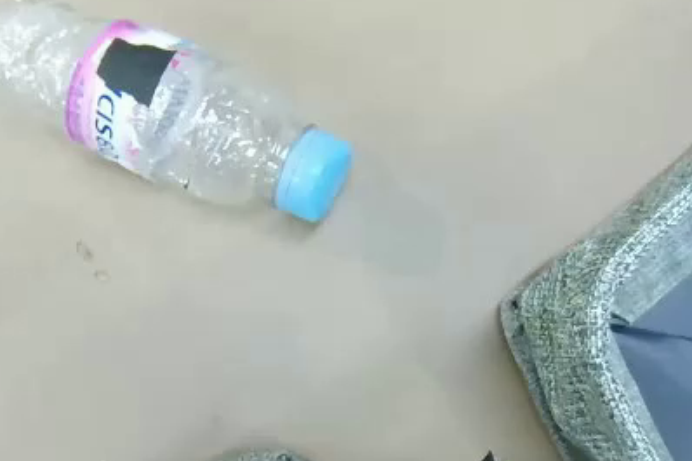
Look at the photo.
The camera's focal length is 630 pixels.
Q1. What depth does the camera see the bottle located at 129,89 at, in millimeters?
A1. 208 millimeters

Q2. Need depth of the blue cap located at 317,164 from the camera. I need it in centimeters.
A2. 21.1 centimeters

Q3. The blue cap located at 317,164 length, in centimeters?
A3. 3.2 centimeters

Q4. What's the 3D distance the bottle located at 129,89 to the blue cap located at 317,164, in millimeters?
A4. 71 millimeters

